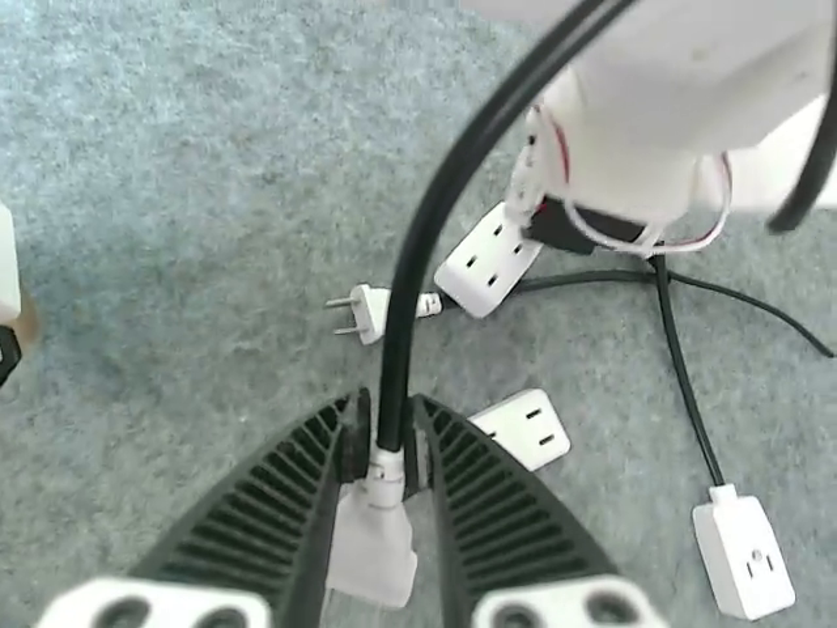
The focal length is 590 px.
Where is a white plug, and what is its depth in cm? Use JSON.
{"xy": [372, 544], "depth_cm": 12.7}
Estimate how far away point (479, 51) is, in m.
0.295
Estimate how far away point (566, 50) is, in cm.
10.4
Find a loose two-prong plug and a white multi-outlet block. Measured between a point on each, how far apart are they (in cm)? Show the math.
Loose two-prong plug: pixel (369, 314), depth ≈ 23.9 cm
White multi-outlet block: pixel (485, 266), depth ≈ 24.8 cm
Difference in the image plane ≈ 5.2 cm
Depth difference = 24.8 − 23.9 = 0.9 cm
Total distance = √(difference in the image plane² + depth difference²) = √(5.2² + 0.9²) = 5.3 cm
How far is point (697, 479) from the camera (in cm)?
28.3
